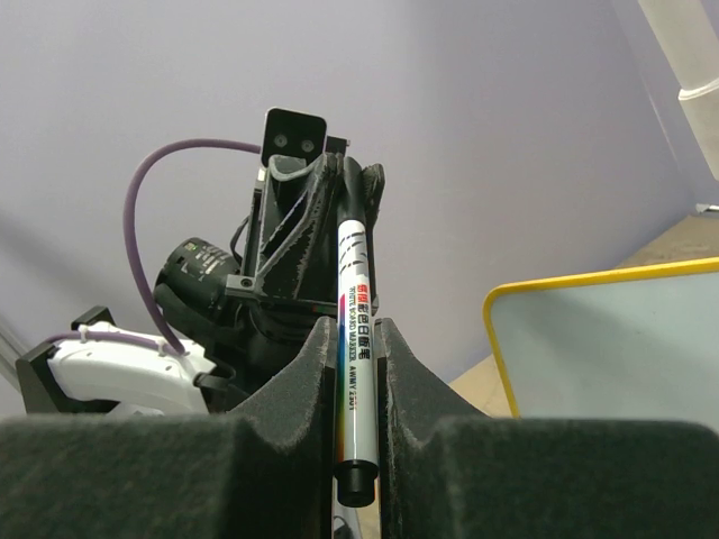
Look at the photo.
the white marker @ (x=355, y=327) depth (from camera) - 14 cm.
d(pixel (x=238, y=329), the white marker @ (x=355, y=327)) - 22 cm.
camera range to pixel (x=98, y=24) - 66 cm.
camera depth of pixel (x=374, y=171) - 20 cm.
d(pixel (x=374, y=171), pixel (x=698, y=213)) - 86 cm.
